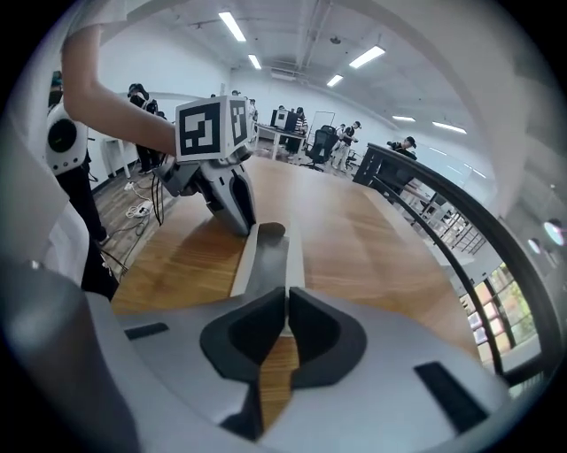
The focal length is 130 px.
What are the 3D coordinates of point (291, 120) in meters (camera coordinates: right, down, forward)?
(0.119, -2.394, 2.674)

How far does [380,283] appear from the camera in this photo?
0.213m

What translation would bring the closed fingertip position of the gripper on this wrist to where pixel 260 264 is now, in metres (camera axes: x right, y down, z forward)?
(-0.033, 0.009, 0.085)

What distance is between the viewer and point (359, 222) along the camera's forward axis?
1.199 ft

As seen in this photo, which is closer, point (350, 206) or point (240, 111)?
point (240, 111)

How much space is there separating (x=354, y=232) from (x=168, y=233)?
1.323 feet

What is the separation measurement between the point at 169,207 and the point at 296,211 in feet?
0.962

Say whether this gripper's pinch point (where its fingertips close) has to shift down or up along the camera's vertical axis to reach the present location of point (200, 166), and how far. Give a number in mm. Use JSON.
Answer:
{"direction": "up", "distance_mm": 117}

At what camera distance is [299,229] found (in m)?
0.277

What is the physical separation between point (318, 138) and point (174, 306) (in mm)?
3159

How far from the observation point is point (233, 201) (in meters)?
0.185

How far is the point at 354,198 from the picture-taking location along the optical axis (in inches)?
19.81

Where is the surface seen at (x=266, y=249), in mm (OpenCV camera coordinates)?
(-34, 44, 215)

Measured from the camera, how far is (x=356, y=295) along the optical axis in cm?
18.7

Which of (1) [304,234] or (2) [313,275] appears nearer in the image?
(2) [313,275]

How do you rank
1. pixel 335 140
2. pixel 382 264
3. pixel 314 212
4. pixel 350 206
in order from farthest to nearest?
pixel 335 140 > pixel 350 206 > pixel 314 212 > pixel 382 264

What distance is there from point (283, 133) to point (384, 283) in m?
3.144

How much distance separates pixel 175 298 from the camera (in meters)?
0.122

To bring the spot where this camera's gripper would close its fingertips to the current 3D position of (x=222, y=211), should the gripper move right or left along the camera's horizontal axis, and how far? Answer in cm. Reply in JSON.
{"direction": "left", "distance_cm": 8.4}

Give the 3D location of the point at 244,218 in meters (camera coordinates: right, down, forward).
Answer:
(-0.069, -0.006, 0.209)

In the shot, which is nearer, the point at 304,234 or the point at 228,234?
the point at 228,234

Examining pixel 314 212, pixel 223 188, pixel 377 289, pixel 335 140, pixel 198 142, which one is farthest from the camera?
pixel 335 140

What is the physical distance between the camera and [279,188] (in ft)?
1.346

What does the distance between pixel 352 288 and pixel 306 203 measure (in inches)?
9.88

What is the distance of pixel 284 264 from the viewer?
0.201m

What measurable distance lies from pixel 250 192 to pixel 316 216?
0.592 ft

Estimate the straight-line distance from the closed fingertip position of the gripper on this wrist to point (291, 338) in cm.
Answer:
9.5
